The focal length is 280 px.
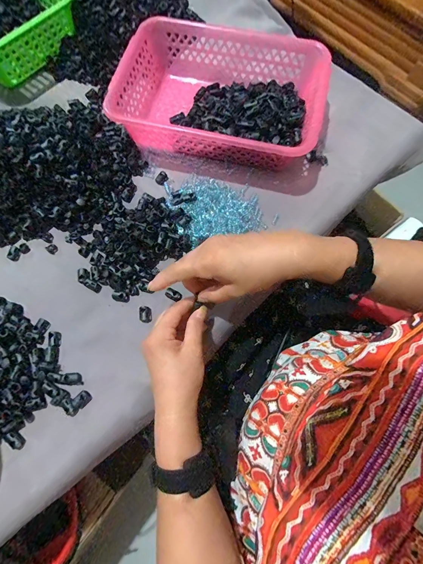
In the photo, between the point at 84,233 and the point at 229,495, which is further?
the point at 84,233

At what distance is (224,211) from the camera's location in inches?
16.30

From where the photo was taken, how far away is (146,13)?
51.2cm

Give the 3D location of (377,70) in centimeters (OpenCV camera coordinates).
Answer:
(65.9, -84.4, 109.8)

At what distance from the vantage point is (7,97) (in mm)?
507

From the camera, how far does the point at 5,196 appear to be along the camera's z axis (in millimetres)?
397

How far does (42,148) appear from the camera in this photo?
0.393m

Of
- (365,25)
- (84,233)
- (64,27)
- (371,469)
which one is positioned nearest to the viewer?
(371,469)

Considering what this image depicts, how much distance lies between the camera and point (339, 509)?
0.185 meters

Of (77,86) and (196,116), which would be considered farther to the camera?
(77,86)

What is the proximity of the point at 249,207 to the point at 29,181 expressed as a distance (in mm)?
322

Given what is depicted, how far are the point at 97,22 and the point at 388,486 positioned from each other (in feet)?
2.428

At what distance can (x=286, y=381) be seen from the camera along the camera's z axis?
33.8 centimetres

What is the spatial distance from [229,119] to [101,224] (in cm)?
24.5

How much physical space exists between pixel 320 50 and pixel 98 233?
0.448 meters

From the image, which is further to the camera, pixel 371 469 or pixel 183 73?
pixel 183 73

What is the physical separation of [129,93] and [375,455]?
54.7 cm

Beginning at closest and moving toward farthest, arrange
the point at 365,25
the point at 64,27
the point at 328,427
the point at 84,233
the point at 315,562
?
the point at 315,562 < the point at 328,427 < the point at 84,233 < the point at 64,27 < the point at 365,25

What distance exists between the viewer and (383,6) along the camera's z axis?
3.140ft

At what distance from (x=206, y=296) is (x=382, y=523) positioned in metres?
0.233

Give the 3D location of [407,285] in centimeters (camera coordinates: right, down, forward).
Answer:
(22.9, 0.4, 32.2)

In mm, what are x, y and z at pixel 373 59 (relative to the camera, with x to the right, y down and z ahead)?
(637, -872, 1083)

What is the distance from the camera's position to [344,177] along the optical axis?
1.457ft
